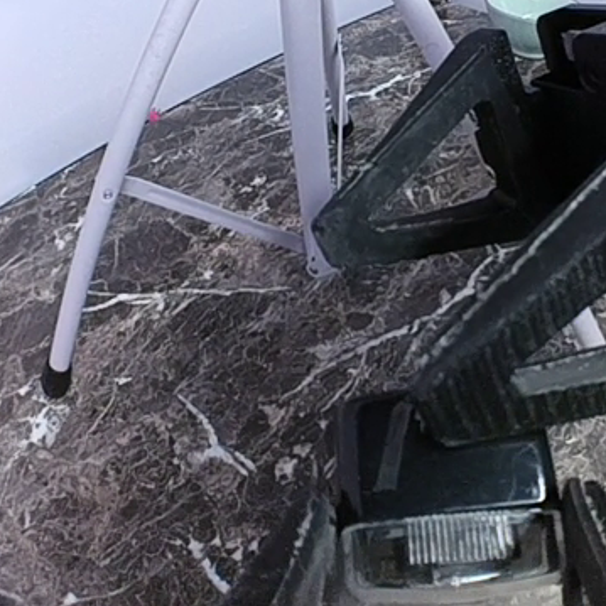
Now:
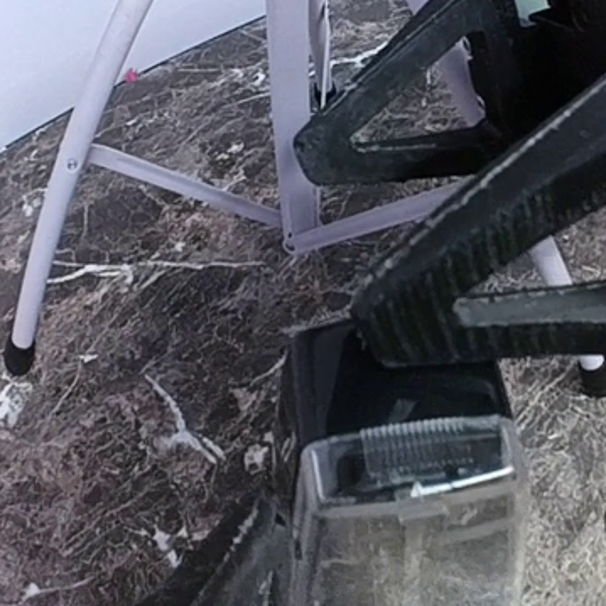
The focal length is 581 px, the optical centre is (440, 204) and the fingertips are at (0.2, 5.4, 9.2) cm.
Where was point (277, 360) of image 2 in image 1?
[304, 378]
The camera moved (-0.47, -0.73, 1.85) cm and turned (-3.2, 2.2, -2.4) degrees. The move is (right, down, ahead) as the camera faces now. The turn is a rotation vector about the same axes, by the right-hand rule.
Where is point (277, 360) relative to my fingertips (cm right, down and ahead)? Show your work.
Same point in image 1: (304, 378)
Lens distortion: small
With the camera's turn undone = (304, 378) rotated by (3.2, -2.2, 2.4) degrees = (276, 338)
Shift in y = 338 - 360 = -22 px
Pixels from centre = 338 - 204 = 134 px
Depth = (focal length * move down - pixels from centre * move ahead) / shift = (581 * (-0.73) - 134 * 1.85) / (-22) = (-424.13 - 247.9) / (-22) = -672.03 / (-22) = 30.5 cm
Right of the camera: about -9.0 cm
Down from the camera: about 8.6 cm
Offset = (right, down, depth) - fingertips = (-9.0, 8.6, 30.5) - (0.2, 5.4, 9.2) = (-9.2, 3.2, 21.3) cm
Between the fingers? no
